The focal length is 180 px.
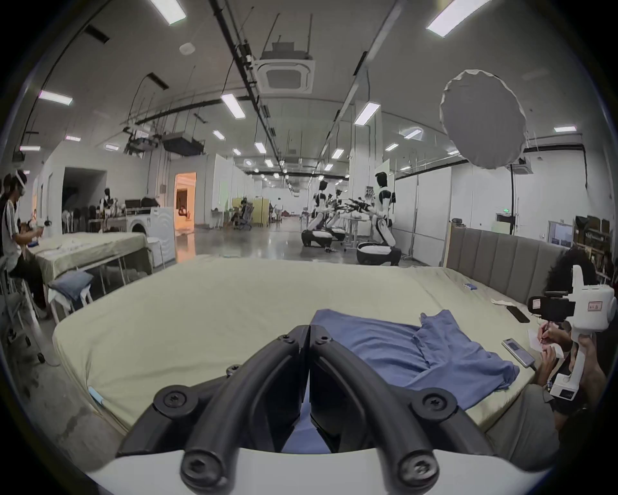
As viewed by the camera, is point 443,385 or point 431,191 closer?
point 443,385

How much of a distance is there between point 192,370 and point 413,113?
28.169 ft

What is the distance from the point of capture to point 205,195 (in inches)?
251.87

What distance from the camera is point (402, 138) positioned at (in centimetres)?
703.7

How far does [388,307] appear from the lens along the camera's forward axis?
0.630 m

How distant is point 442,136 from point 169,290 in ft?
33.288

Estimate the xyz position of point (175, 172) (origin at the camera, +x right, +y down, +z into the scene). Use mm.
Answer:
(-5672, -3224, 6010)

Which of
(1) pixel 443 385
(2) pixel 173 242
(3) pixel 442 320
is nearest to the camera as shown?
(1) pixel 443 385

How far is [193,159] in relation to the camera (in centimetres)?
602.1

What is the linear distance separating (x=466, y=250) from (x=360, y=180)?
5.657 meters

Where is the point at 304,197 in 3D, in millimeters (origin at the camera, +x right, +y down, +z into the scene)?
(-238, -2327, 8147)

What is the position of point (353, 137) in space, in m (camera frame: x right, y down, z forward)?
(1.629, -4.095, 5.801)

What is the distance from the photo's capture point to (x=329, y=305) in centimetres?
63.5

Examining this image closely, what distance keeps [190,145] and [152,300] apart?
23.532ft

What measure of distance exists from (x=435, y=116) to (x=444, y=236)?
6.140m

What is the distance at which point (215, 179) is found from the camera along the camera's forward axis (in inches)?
252.31

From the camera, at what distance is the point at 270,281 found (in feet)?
2.727

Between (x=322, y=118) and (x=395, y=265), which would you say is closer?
(x=395, y=265)

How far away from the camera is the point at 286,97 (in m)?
5.332

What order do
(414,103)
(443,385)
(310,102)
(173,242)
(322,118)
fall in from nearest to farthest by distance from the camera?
(443,385), (173,242), (414,103), (310,102), (322,118)

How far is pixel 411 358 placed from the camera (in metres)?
0.351

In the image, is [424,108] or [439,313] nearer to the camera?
[439,313]

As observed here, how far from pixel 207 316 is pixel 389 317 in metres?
0.595
